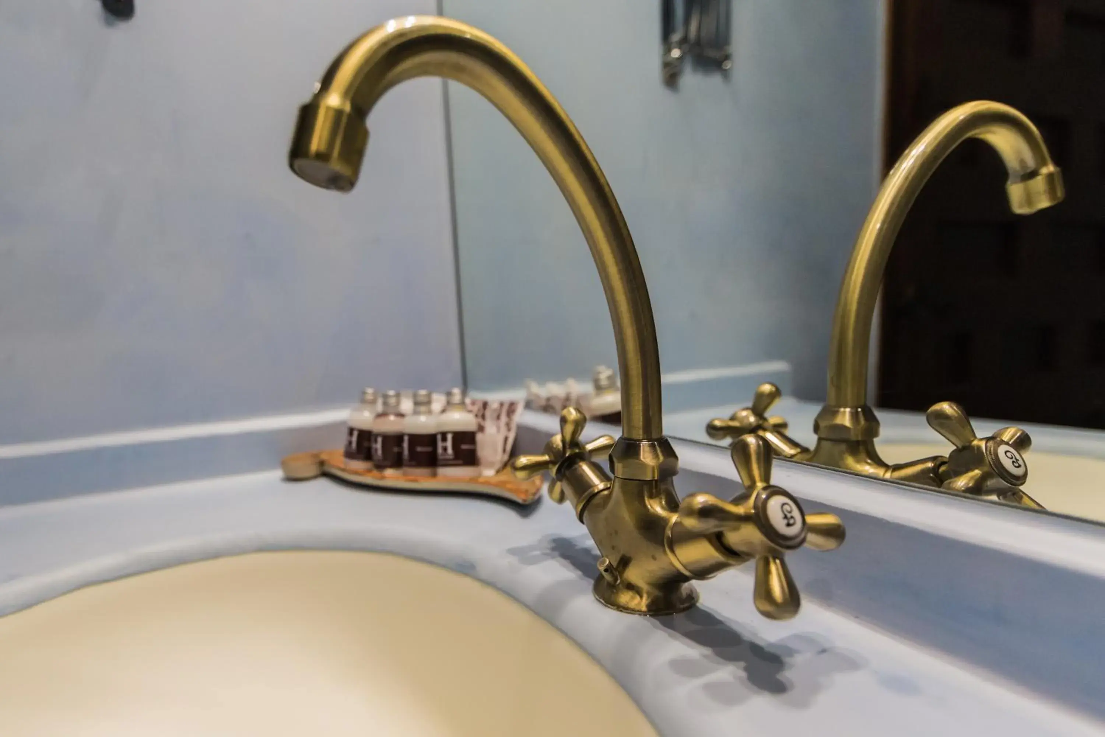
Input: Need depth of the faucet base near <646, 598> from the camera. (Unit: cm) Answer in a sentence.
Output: From the viewpoint of this photo, the faucet base near <646, 598> is 42.6cm away.
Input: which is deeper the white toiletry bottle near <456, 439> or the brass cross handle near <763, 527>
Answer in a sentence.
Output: Between the brass cross handle near <763, 527> and the white toiletry bottle near <456, 439>, the one that lies farther from the camera is the white toiletry bottle.
